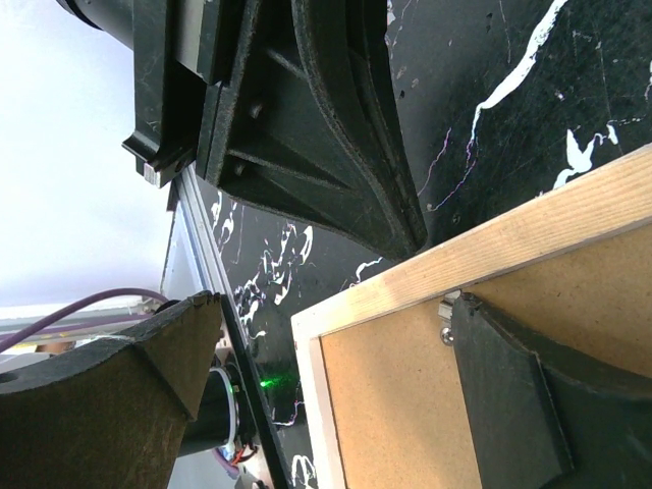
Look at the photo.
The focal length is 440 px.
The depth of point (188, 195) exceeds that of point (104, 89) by 82mm.
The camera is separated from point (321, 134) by 142mm.
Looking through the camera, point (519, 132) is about 141mm away.
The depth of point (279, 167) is 150mm.
